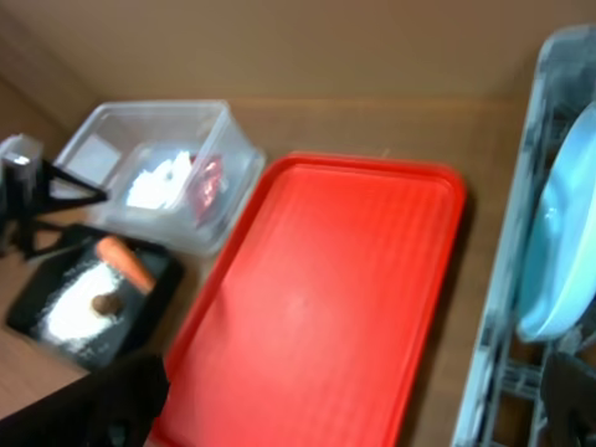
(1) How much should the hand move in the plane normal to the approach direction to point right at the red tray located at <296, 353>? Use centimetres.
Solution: Left by 6.4 centimetres / down by 25.1 centimetres
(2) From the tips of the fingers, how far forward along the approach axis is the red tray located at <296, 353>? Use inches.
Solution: About 11.0 inches
